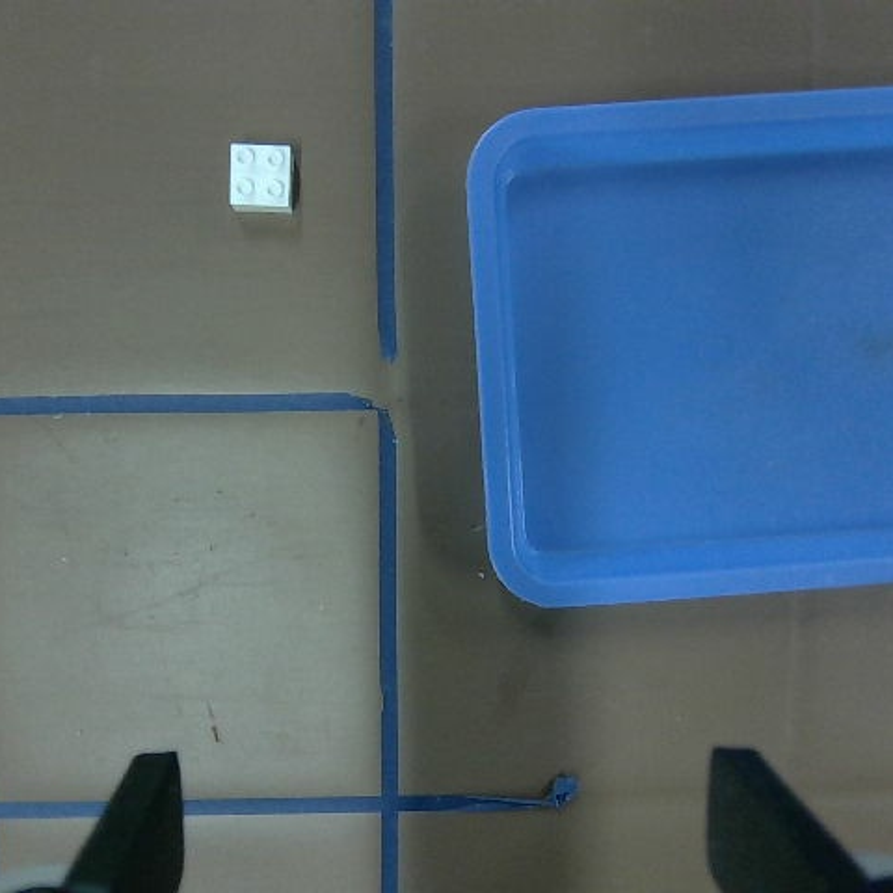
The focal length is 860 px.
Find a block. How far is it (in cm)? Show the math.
Location: (263, 181)
Edges: (263, 144), (263, 213)
Apparent span = 213 − 144 = 69 px
Physical span ≈ 3.7 cm
Depth = focal length × physical span / apparent span = 860 × 3.7 / 69 = 46.1 cm
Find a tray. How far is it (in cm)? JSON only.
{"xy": [490, 373], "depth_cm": 46.1}
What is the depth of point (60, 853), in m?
0.518
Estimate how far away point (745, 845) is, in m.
0.131
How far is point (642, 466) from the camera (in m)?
0.497
